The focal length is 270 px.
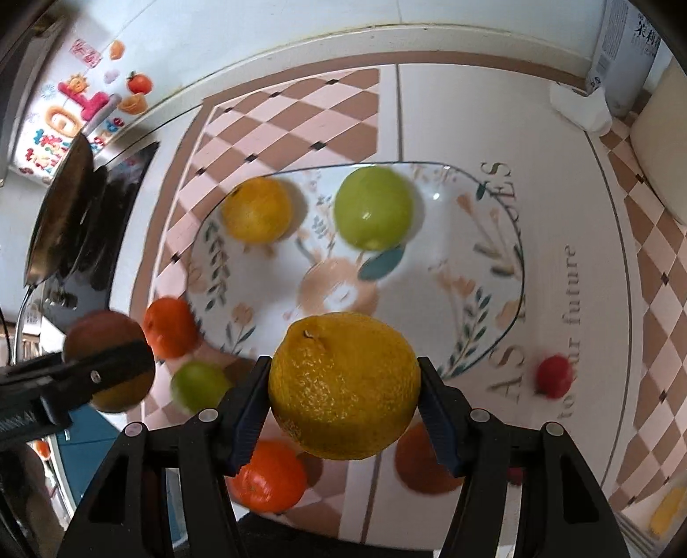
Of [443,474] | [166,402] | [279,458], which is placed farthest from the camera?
[166,402]

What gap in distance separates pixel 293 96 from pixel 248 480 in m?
0.413

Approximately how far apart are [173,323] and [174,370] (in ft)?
0.241

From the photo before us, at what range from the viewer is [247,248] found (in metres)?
0.240

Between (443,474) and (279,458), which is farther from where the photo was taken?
(279,458)

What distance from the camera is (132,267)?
308 millimetres

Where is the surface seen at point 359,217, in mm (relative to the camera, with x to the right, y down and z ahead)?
(10, -38, 167)

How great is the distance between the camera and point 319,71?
0.300m

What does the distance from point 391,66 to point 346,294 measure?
0.988ft

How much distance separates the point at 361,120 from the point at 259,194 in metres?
0.150

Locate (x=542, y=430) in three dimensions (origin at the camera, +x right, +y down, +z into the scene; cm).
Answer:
(6.4, 4.7, 5.9)

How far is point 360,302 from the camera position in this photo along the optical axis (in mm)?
201

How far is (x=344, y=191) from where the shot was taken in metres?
0.174

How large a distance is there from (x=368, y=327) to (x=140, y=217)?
41.8 cm

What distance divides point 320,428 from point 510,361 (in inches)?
6.15

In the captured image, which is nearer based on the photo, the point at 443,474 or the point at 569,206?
the point at 443,474

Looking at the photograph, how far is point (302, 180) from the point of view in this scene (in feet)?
0.736

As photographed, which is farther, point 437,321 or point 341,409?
point 437,321

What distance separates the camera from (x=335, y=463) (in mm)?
182

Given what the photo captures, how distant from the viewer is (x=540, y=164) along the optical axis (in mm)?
193

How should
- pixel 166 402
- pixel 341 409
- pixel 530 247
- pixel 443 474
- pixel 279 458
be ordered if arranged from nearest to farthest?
pixel 341 409, pixel 443 474, pixel 279 458, pixel 530 247, pixel 166 402

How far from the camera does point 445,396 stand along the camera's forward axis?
0.083 meters

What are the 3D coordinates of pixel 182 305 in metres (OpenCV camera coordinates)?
(-0.154, 0.024, 0.227)
